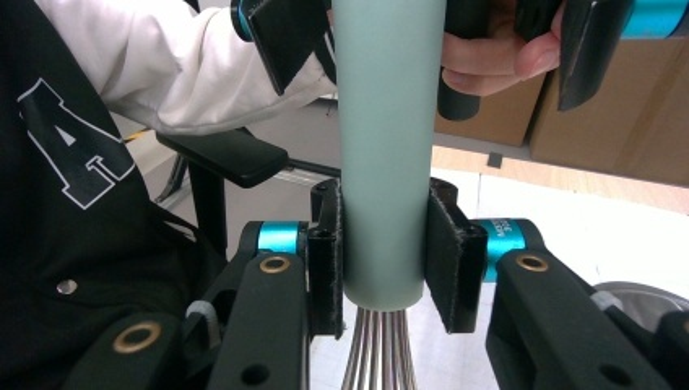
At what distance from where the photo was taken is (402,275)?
3.55 inches

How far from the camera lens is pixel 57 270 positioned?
0.344m

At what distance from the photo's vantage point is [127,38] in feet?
1.141

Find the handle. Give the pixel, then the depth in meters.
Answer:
(382, 155), 0.080 meters

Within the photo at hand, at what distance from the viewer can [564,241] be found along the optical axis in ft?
1.341

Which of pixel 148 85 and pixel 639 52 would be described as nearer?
pixel 148 85

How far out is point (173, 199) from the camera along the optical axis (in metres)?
1.714

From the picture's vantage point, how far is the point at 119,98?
15.37 inches

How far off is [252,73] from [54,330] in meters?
0.298

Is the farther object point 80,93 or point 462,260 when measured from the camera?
point 80,93

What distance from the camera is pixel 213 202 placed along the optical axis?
58.8cm

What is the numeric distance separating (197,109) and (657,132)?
2358 millimetres

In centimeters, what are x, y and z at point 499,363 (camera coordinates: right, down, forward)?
(3.0, 3.3, 6.9)

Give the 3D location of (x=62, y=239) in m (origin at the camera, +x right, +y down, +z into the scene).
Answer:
(-0.280, 0.045, 0.348)

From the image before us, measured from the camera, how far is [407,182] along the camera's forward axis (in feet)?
0.275

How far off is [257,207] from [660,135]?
2123mm

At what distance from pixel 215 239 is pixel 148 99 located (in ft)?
1.001

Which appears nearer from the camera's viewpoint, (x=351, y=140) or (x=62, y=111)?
(x=351, y=140)

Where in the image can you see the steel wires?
(377, 351)
